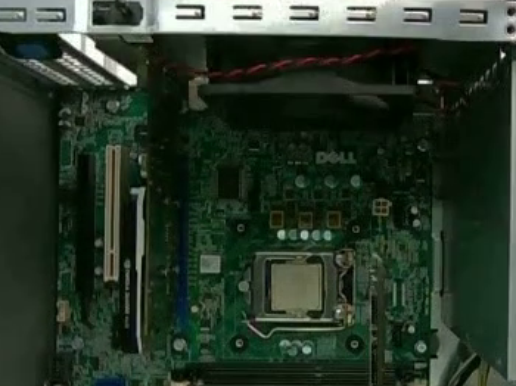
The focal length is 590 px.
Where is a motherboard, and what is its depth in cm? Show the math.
Position in the image: (221, 248)
Opposite edges: (57, 275), (431, 284)
Apparent size = sqrt((431 - 57)^2 + (284 - 275)^2) = 374 px
Real size: about 24.3 cm
Distance from the camera = focal length * real size / apparent size = 590 * 24.3 / 374 = 38.3 cm
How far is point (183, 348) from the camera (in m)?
0.377
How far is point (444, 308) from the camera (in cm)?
38.3
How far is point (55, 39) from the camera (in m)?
0.246
